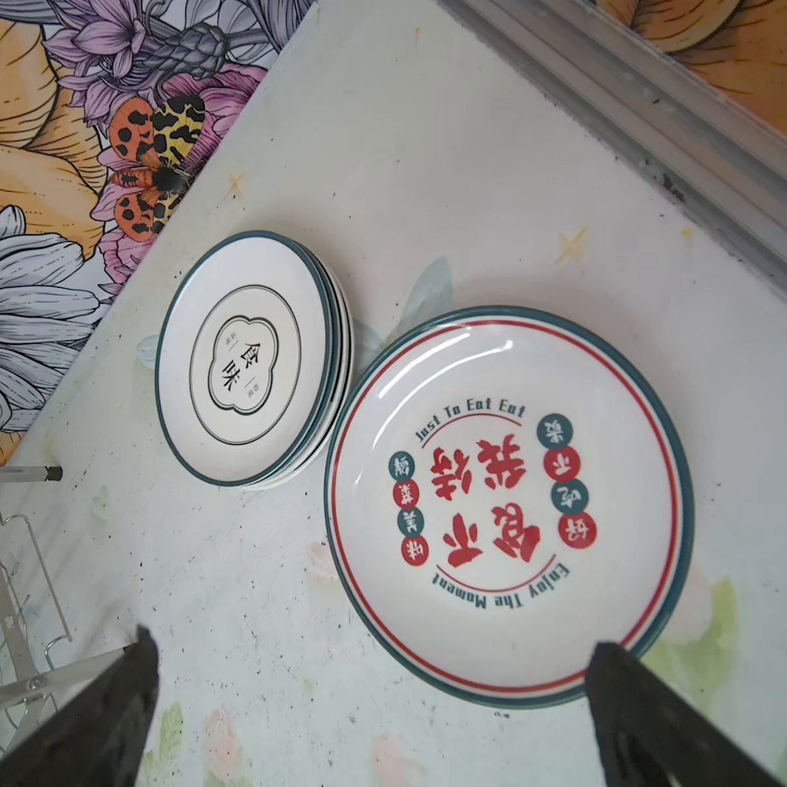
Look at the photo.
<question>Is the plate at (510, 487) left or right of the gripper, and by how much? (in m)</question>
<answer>right 0.080</answer>
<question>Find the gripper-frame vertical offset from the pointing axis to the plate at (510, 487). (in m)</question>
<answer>down 0.057</answer>
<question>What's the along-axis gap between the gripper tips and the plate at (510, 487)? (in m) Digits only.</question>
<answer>0.142</answer>
